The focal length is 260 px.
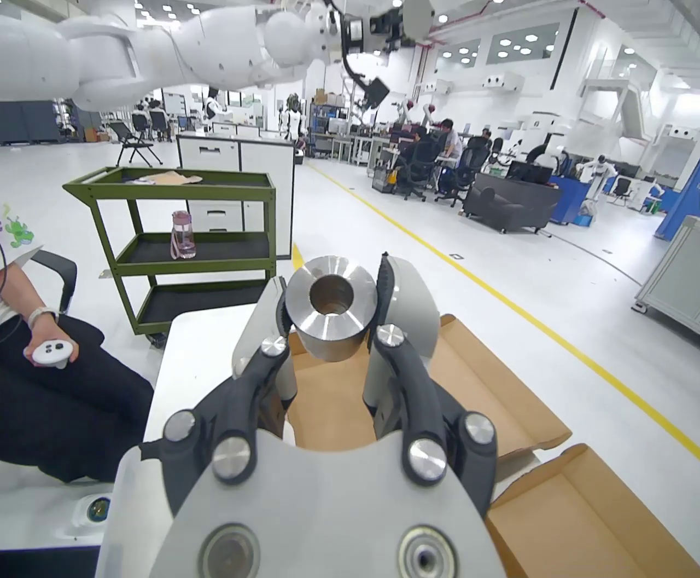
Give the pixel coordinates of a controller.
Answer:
(50,350)

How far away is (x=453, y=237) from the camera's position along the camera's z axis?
2.65 metres

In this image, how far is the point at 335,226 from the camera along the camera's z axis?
2.61 meters

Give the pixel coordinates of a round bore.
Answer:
[330,306]

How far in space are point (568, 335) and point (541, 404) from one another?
1.44 m

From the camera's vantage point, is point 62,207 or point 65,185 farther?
point 62,207

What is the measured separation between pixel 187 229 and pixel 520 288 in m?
2.19

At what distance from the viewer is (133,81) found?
0.37 metres

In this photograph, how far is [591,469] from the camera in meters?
0.35

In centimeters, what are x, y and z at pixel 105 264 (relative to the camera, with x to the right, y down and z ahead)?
(-166.4, -10.7, 176.4)

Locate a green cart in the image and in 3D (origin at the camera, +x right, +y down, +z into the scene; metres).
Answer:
(180, 245), at (-0.731, -0.152, 1.163)

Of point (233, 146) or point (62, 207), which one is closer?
point (233, 146)

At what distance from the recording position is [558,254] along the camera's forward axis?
8.240 feet

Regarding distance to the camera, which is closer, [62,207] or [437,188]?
[62,207]

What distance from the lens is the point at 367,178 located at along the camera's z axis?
15.720 feet

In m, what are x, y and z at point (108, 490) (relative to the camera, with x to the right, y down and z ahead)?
(-0.495, 0.449, 0.501)

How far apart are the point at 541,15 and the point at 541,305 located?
5485mm

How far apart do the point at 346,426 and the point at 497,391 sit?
308 mm

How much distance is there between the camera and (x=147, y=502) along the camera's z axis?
1.026 feet

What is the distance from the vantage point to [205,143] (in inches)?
60.04
